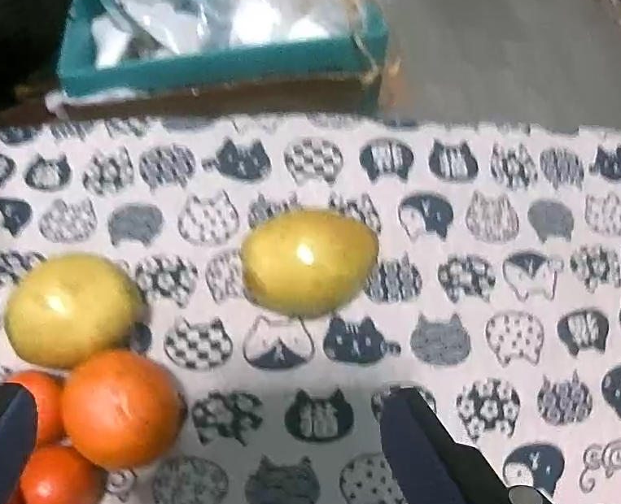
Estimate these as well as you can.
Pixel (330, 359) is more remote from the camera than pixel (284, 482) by 4 cm.
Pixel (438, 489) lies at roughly 9 cm from the camera.
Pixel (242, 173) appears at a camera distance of 35 cm.
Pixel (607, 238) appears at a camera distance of 34 cm.
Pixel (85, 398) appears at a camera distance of 22 cm.
